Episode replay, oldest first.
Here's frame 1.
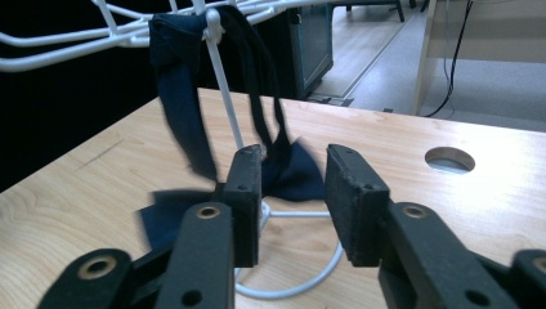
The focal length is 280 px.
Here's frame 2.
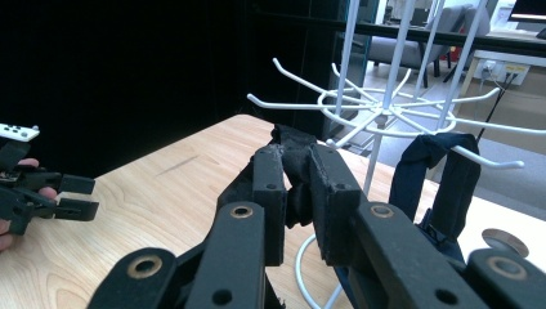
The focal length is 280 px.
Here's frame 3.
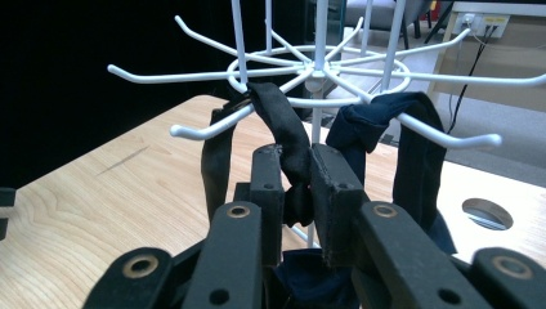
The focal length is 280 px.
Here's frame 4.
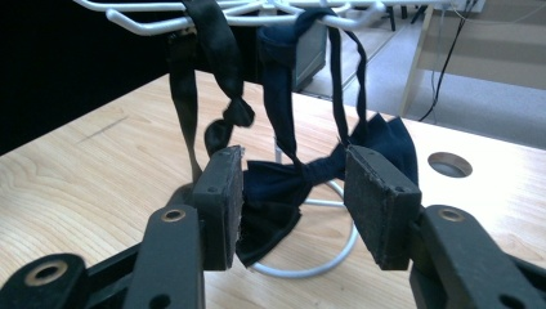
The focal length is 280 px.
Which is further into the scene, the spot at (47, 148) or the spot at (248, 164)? The spot at (47, 148) is the farther one.
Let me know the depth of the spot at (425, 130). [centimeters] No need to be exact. Somewhere near 40 centimetres.
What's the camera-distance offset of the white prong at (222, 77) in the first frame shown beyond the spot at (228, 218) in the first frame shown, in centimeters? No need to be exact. I'd say 12 centimetres.
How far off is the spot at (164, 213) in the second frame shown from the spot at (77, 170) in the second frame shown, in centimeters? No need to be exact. It's about 88 centimetres.
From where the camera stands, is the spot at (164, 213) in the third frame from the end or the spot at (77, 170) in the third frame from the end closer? It looks like the spot at (164, 213) in the third frame from the end is nearer.
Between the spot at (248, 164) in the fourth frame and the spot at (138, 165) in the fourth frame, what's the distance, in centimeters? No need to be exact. The distance is about 25 centimetres.
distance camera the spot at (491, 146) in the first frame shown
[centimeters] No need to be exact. Approximately 32 centimetres.
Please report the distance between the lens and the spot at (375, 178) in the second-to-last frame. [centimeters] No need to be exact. I'd say 38 centimetres.
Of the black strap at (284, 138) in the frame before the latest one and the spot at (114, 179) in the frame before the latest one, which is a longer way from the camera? Farther: the spot at (114, 179) in the frame before the latest one
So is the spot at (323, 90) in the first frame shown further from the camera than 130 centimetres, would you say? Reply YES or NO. YES
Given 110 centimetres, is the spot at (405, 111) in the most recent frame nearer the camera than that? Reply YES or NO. NO
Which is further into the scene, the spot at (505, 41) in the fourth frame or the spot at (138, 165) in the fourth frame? The spot at (505, 41) in the fourth frame is further.
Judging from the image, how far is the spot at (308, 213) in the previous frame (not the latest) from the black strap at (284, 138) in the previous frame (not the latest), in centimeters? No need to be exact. Just about 3 centimetres.
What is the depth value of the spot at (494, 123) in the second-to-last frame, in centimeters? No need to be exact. 168 centimetres or so.
